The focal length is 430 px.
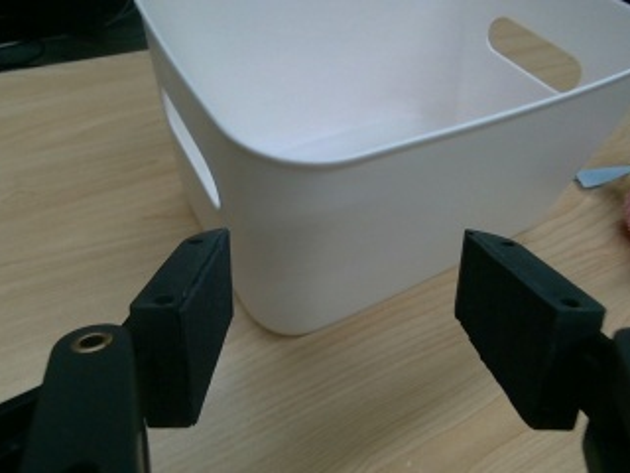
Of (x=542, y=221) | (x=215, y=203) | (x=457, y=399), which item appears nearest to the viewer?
(x=215, y=203)

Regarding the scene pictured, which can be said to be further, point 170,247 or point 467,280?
point 170,247

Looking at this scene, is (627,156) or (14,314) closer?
(14,314)

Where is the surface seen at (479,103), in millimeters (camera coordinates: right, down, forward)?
(136, -110, 357)

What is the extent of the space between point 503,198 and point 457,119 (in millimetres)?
158

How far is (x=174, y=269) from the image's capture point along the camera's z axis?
82mm

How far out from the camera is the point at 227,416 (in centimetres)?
23.0

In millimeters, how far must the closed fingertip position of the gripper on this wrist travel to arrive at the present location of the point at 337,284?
110

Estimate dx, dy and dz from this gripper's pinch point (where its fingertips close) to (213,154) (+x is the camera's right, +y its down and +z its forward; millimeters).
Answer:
(-48, -40, 57)

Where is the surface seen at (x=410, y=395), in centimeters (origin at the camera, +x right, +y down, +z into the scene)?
(5.5, 9.2, 24.9)

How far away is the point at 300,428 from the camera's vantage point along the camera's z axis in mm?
231

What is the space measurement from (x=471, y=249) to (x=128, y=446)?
0.08 metres

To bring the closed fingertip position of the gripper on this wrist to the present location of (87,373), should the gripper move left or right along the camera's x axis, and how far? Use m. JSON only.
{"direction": "left", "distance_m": 0.039}

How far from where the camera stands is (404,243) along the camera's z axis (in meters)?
0.22

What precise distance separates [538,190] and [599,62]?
0.289 ft

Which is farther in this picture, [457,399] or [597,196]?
[597,196]

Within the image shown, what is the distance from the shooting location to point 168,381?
73 mm

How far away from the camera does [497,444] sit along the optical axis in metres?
0.23

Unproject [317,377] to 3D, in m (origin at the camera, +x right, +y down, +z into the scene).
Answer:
(0.002, 0.082, 0.249)

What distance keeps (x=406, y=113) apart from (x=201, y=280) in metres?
0.35

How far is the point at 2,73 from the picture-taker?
39.9cm

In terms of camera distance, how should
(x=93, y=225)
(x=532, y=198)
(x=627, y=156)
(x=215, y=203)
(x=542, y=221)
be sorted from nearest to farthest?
(x=215, y=203) < (x=532, y=198) < (x=93, y=225) < (x=542, y=221) < (x=627, y=156)

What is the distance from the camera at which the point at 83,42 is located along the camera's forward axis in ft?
5.43

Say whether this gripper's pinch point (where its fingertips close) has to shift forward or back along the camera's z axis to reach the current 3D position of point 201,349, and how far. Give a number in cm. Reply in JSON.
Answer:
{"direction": "back", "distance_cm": 3.5}

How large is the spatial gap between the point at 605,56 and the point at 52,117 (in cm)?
42.1

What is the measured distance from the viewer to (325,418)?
0.772 ft

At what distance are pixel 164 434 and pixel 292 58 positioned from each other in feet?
0.85
